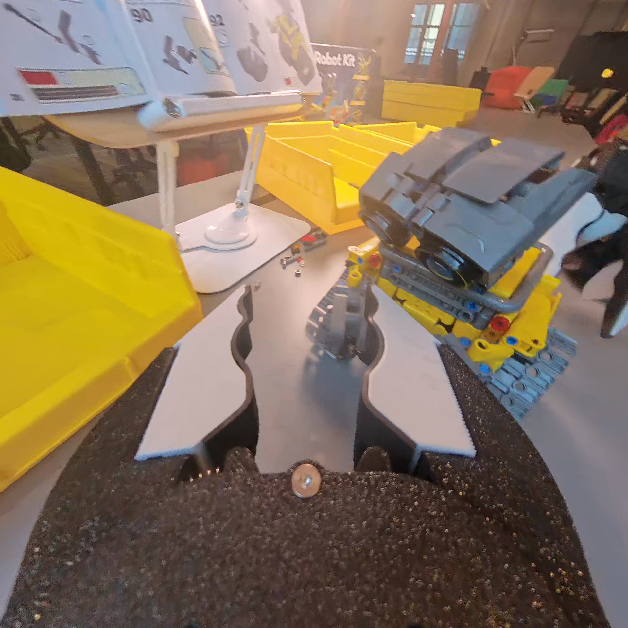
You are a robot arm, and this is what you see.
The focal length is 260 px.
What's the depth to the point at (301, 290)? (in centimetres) about 31.2 centimetres
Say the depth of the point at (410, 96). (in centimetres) about 89.0 centimetres
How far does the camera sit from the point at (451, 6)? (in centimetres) about 410.7 centimetres
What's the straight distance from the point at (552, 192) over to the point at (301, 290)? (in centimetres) about 23.6 centimetres
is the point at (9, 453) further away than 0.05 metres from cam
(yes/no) yes
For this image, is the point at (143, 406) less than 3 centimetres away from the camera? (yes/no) no
